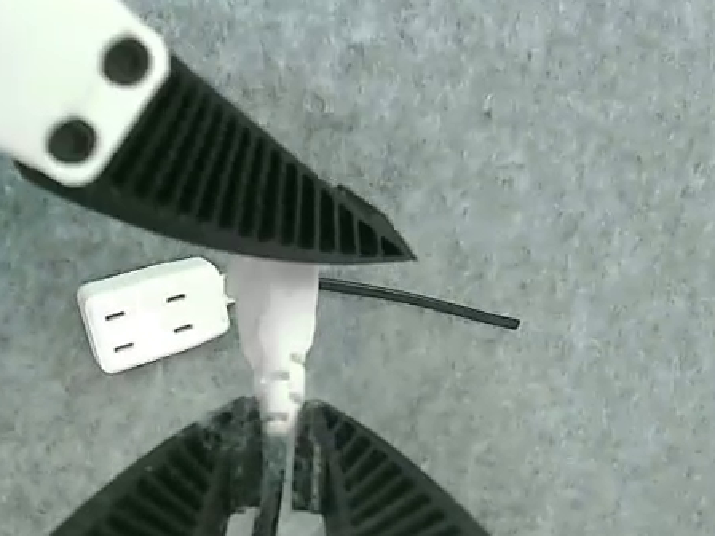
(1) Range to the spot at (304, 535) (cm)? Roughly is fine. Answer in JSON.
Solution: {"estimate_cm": 31}
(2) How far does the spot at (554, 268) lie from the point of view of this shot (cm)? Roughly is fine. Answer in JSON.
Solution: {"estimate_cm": 34}
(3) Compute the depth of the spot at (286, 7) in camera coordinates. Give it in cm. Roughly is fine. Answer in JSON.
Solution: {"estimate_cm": 27}
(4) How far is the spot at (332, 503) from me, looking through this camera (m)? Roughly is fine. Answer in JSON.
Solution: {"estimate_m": 0.10}
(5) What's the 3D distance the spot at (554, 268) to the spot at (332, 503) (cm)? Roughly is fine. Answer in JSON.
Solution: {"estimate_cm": 25}
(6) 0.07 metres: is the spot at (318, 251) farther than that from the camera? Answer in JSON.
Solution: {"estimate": true}
